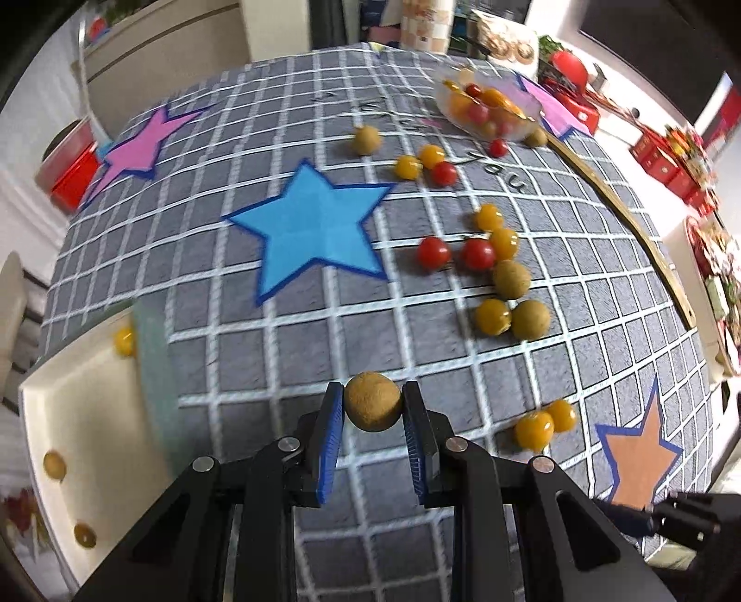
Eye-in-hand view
For someone standing opposite the camera and facing it, is the red cherry tomato near (433, 253) to their left or right of the blue star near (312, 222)? Answer: left
An instruction says 'move ___ from the blue star to reach the red cherry tomato near (433, 253)' in the camera's view. Which word would make it wrong, left or right? Answer: left
Suppose a person claims the yellow-green fruit near (371, 396) is farther from the lens than the blue star. Is that person right or wrong? Answer: wrong
